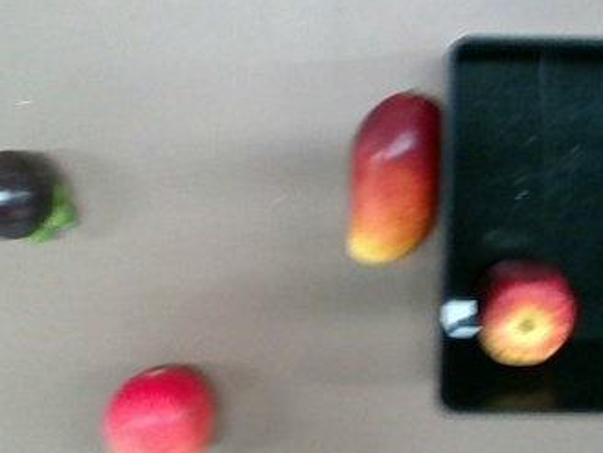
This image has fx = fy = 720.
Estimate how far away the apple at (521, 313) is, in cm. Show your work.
Real size ≈ 6.5 cm
Endpoints: (480, 313), (576, 313)
Size in pixels = 576 - 480 = 96 px
Distance = focal length × real size / size in pixels = 720 × 6.5 / 96 = 48.8 cm
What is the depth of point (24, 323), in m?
0.562
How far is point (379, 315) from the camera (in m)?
0.556
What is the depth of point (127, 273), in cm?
54.8
